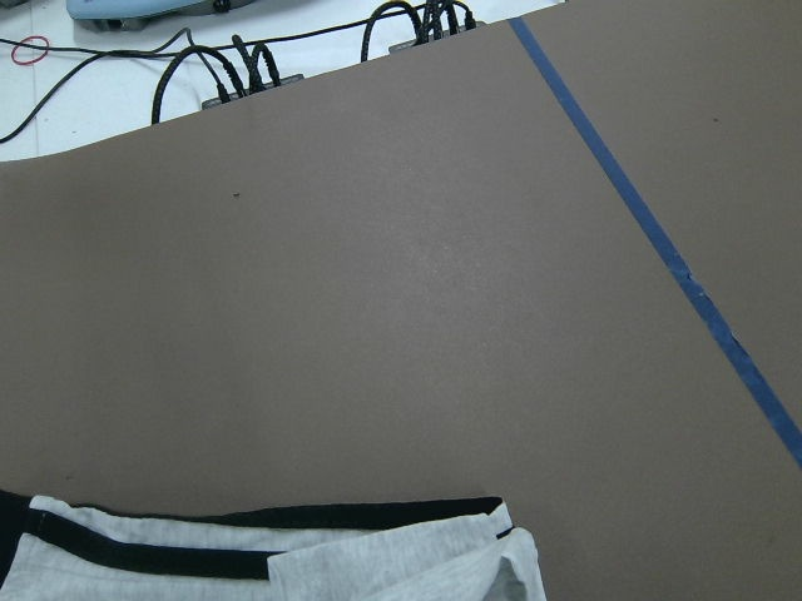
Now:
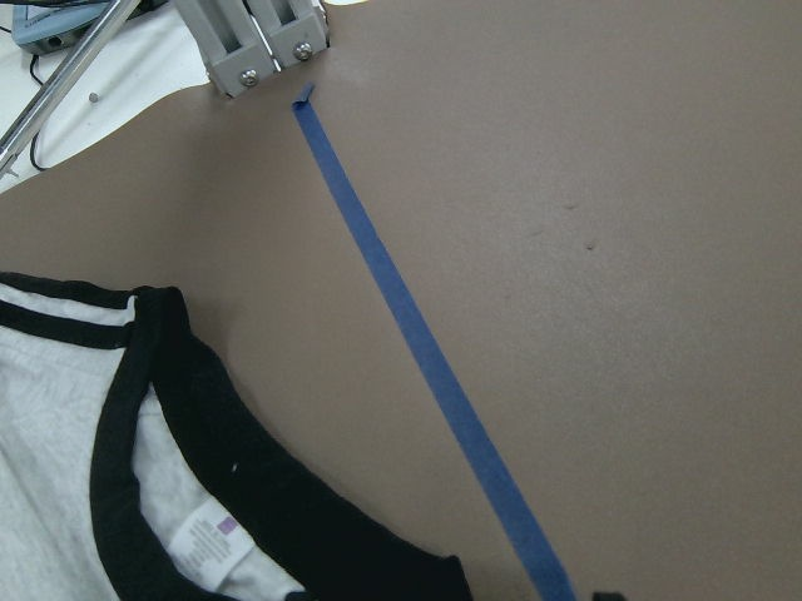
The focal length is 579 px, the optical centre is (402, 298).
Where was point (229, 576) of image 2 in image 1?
out of view
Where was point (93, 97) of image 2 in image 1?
out of view
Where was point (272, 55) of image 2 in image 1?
out of view
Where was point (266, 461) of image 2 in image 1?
out of view
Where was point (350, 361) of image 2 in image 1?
out of view
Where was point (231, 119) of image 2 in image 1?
out of view
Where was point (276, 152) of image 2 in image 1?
out of view
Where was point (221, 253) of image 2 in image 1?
out of view
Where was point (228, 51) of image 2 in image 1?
out of view
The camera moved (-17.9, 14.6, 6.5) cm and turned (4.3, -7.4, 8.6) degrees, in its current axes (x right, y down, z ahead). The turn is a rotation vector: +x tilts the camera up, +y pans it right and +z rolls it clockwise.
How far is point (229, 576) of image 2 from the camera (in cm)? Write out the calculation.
Match in image 1: out of view, so can't triangulate
Depth by eye ≈ 18.8 cm
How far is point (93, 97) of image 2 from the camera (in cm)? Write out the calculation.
Match in image 1: out of view, so can't triangulate
Depth by eye ≈ 56.4 cm
